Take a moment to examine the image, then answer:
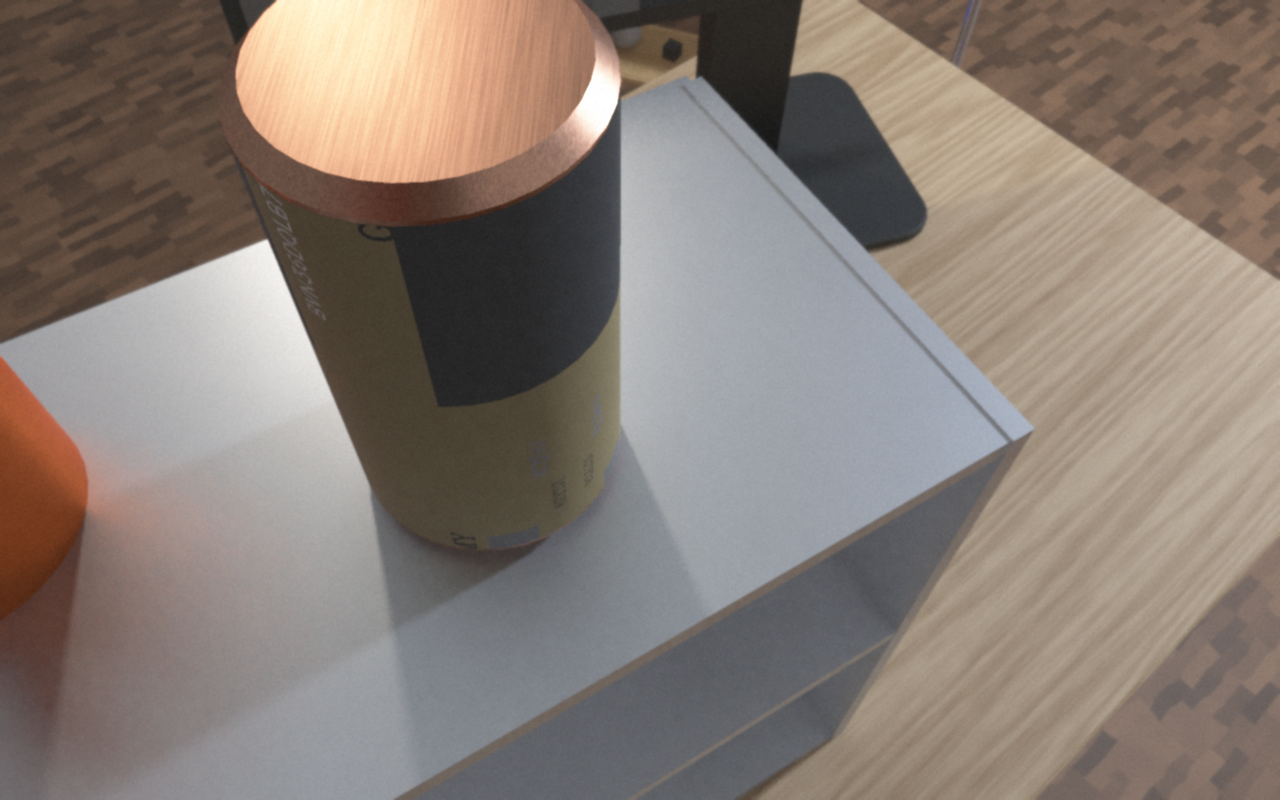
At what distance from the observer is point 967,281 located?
675 millimetres

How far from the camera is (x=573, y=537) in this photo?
256 mm

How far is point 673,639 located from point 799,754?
11.34 inches

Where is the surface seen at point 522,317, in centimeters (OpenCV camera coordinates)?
(-2.0, -1.4, 18.0)

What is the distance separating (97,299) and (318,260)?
1.544 m

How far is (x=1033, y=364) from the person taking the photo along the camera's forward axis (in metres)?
0.639

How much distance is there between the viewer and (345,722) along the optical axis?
9.07 inches

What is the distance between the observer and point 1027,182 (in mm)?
726

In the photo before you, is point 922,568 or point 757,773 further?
point 757,773

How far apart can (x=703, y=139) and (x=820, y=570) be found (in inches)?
6.78

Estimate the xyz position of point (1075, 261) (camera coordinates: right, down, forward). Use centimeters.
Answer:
(28.8, -9.2, 68.6)

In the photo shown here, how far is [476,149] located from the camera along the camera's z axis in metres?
0.157

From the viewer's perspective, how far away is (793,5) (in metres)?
0.617

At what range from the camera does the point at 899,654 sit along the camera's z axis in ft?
1.757

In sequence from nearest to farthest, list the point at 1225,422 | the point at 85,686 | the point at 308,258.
1. the point at 308,258
2. the point at 85,686
3. the point at 1225,422

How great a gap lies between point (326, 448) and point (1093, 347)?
1.729ft

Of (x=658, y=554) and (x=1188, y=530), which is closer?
(x=658, y=554)
